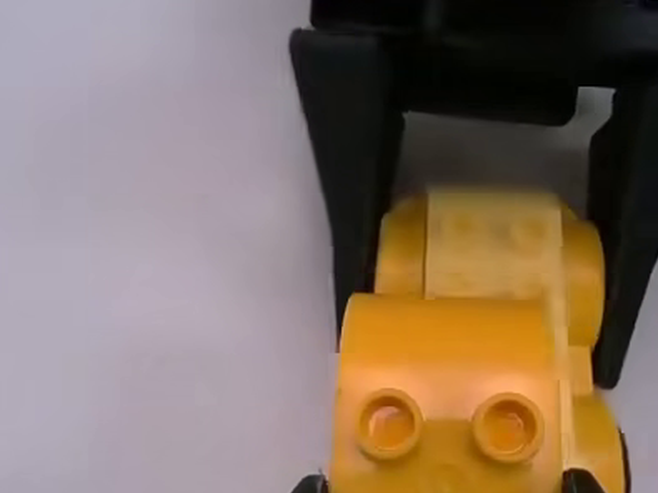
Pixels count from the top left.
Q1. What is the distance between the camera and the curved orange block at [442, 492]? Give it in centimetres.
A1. 8 cm.

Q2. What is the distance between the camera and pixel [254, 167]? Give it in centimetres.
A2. 21 cm.

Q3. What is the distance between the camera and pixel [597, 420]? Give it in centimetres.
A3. 13 cm.

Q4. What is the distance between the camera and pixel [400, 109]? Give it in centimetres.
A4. 17 cm.

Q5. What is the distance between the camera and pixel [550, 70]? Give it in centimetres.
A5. 15 cm.

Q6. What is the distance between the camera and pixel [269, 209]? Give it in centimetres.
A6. 20 cm.

